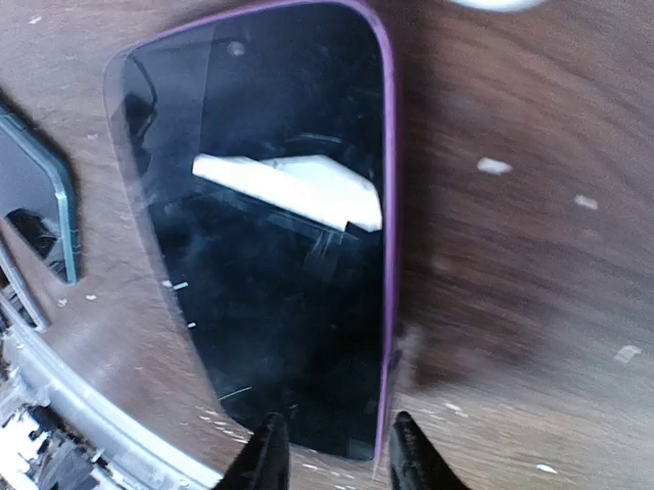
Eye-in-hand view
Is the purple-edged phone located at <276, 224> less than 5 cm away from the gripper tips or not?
no
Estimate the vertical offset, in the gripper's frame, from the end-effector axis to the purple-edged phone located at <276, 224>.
up by 5.9 cm
